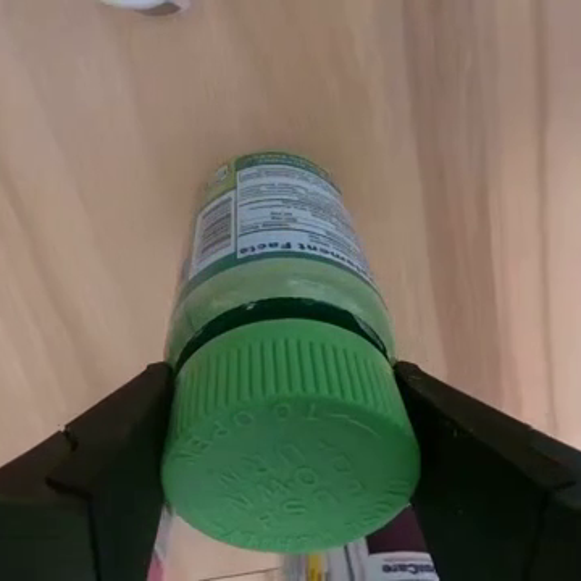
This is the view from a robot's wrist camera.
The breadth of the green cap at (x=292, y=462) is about 4 cm.
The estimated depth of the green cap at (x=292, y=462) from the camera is 8 cm.
